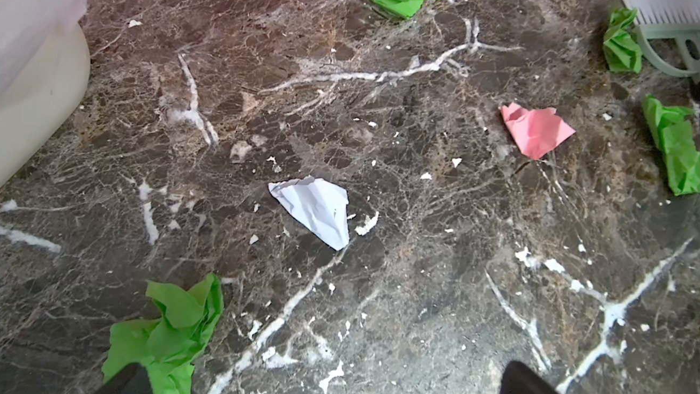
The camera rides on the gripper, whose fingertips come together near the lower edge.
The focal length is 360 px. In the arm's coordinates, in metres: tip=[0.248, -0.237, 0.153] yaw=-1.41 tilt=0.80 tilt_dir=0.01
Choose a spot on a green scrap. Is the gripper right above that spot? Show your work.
Green scrap: at (162, 343)
Spot straight below the gripper: (284, 338)
Error right in the image ≈ -0.066 m
Error up in the image ≈ 0.001 m
Image right, in the arm's axes = (cos(yaw), sin(yaw)) = (cos(-1.41), sin(-1.41)) = (0.160, -0.987)
Image up, in the arm's axes = (-sin(yaw), cos(yaw)) = (0.987, 0.160)
Move = error right · image right + error up · image up = -0.066 · (0.160, -0.987) + 0.001 · (0.987, 0.160) = (-0.010, 0.065) m
Target = tip + move = (0.248, -0.237) + (-0.010, 0.065) = (0.238, -0.172) m
Distance to move = √((-0.010)² + 0.065²) = 0.066 m
Lined up (within 0.02 m)? 0.066 ≥ 0.02, so no
